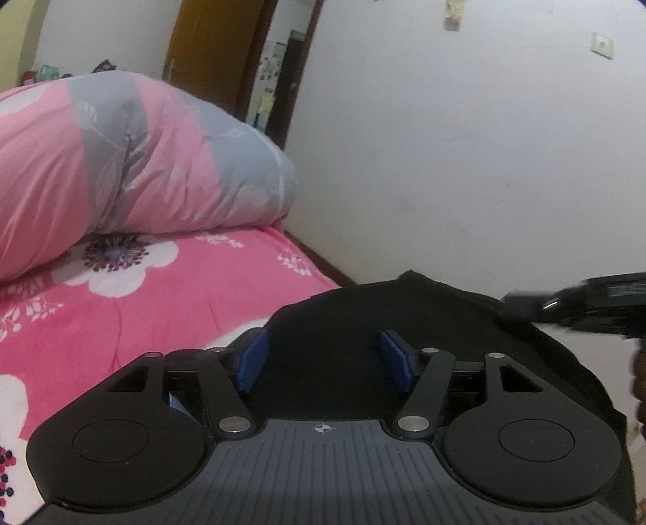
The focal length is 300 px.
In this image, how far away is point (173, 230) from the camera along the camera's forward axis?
1.694 feet

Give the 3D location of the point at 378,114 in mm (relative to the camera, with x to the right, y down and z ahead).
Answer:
(243, -658, 1193)

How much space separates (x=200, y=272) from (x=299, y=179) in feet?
4.246

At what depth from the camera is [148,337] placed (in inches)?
12.57

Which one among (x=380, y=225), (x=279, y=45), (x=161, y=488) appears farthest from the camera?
(x=279, y=45)

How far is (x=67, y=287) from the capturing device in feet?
1.061

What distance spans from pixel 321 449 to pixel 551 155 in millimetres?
1064

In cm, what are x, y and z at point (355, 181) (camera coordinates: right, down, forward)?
(15.0, -38.2, 135.1)

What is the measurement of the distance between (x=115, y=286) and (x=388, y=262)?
3.584 ft

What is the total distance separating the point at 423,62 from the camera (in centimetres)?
97.6

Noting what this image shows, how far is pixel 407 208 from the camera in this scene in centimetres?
117.3

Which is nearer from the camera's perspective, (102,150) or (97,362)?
(97,362)

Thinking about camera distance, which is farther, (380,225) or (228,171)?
(380,225)

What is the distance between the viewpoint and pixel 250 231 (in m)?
0.638

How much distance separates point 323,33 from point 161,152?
4.721ft

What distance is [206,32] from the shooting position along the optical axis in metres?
1.454

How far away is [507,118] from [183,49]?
1841 mm

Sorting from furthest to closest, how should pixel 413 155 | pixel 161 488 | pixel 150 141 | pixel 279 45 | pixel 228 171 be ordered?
pixel 279 45 > pixel 413 155 > pixel 228 171 > pixel 150 141 > pixel 161 488

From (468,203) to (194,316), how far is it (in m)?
0.963

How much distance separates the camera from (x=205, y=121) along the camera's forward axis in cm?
56.5

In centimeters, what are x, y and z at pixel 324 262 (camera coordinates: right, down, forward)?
(0.7, -0.9, 159.0)

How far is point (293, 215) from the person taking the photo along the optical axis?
5.702 ft

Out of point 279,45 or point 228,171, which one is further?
point 279,45
